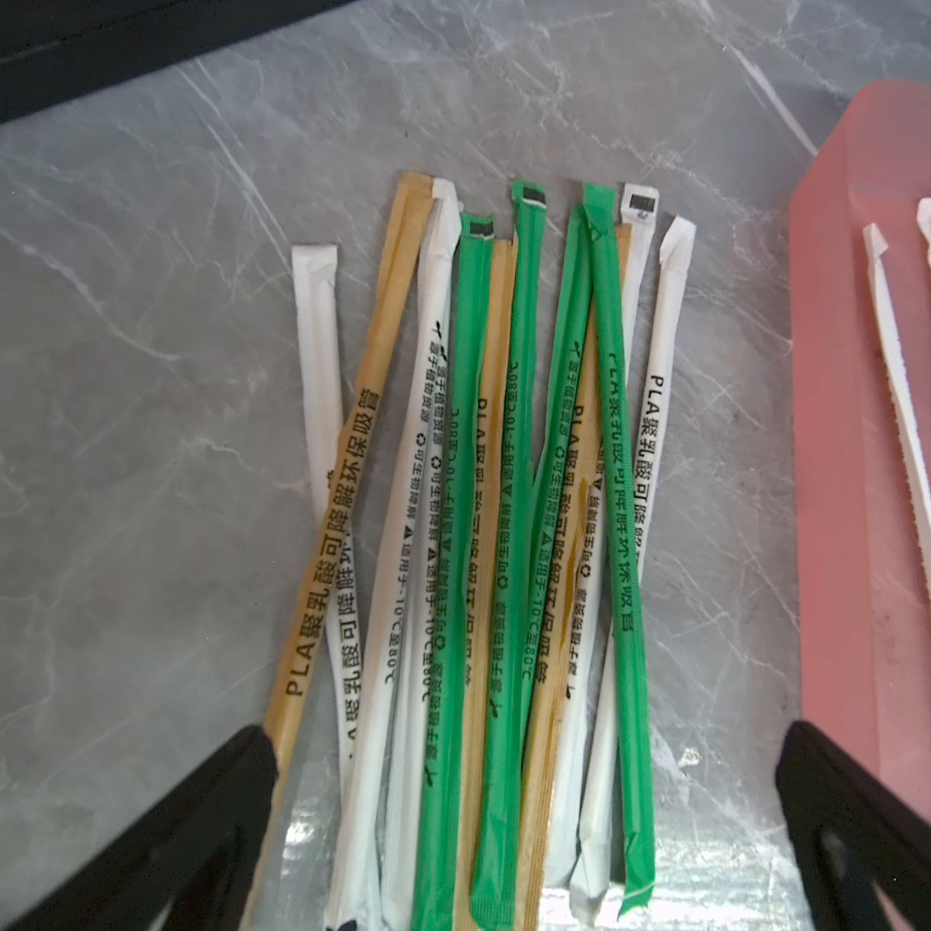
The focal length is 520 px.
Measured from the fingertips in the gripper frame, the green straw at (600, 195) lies 2.6 cm to the right, 8.2 cm up and 16.0 cm forward.
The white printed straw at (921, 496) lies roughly 18.8 cm from the fingertips.
